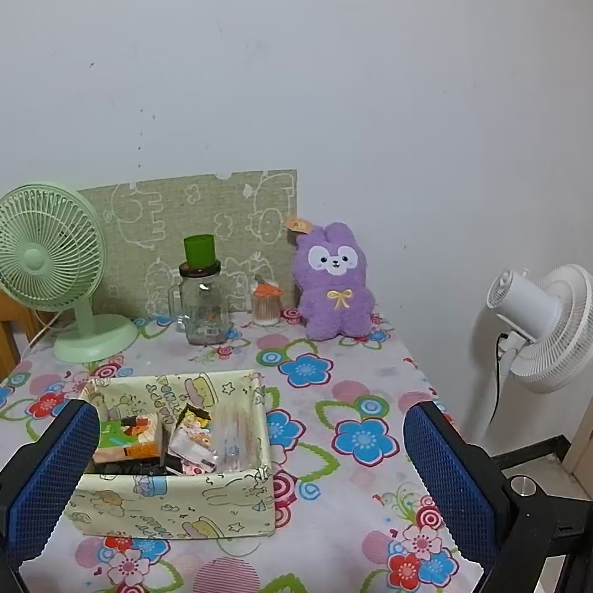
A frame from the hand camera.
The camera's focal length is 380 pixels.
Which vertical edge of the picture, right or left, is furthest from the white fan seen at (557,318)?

left

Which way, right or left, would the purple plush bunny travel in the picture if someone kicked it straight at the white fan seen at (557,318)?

right

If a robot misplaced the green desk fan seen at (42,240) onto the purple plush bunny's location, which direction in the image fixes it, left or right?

left

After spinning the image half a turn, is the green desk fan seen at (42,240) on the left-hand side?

no

